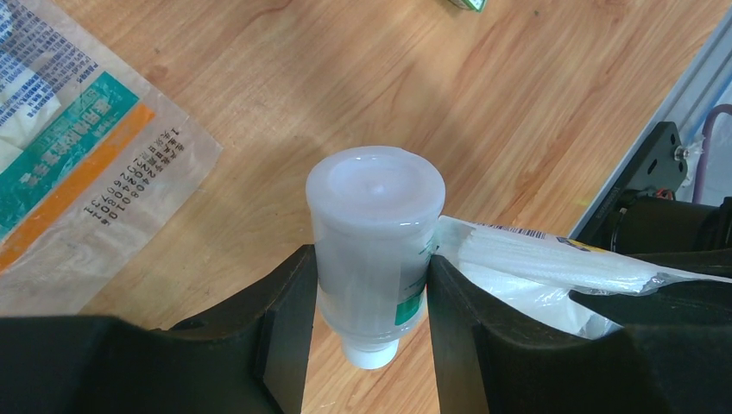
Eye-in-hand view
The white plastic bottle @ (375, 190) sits 38 millimeters from the gripper's fingertips.
